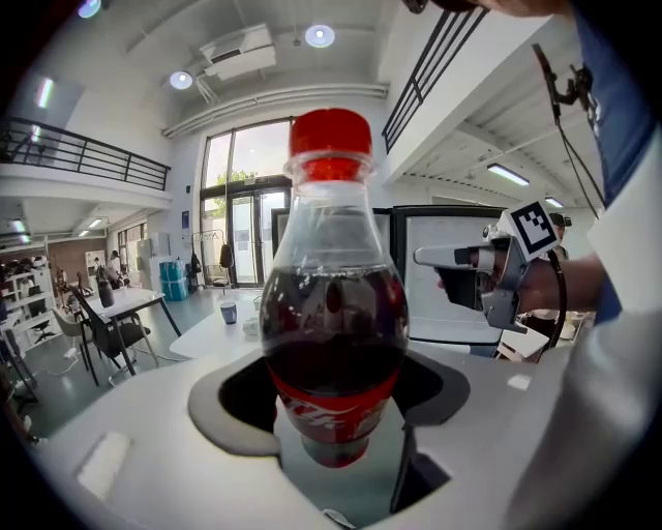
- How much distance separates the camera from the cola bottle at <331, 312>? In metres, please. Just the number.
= 0.07
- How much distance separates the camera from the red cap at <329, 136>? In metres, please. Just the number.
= 0.07
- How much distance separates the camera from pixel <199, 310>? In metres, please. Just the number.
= 2.42
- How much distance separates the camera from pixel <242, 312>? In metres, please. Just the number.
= 0.79
